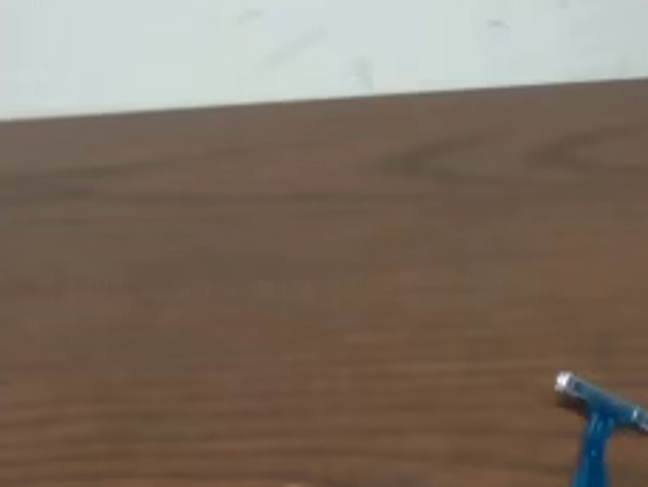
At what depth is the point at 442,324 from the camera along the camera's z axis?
15.98 inches

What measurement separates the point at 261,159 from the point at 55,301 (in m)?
0.151

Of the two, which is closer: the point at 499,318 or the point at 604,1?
the point at 499,318

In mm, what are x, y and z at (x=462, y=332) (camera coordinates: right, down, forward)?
(61, 39, 397)

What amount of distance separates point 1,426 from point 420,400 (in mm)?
164

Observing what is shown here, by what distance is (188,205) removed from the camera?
534mm

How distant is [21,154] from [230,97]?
12.8 centimetres

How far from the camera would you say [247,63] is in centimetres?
62.1

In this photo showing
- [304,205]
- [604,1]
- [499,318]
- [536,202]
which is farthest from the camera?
[604,1]

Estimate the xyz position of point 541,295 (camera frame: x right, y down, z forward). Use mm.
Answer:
(99, 24, 409)

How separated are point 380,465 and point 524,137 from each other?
0.267 metres

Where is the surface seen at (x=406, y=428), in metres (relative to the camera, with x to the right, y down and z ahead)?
(0.032, 0.071, 0.355)

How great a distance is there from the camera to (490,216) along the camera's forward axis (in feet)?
1.551

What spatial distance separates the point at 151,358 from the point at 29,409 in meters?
0.049

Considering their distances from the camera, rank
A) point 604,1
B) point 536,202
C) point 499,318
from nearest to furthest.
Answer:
point 499,318
point 536,202
point 604,1

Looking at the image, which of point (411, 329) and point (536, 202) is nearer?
point (411, 329)

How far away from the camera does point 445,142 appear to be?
0.552 metres

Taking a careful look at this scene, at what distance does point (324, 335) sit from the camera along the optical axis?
0.414m

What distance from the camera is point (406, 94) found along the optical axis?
616 millimetres

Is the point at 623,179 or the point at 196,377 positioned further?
the point at 623,179

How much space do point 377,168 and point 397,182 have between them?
2.1 cm

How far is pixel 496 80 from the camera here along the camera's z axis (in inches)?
23.69

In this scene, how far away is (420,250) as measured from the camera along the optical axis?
45.8 centimetres
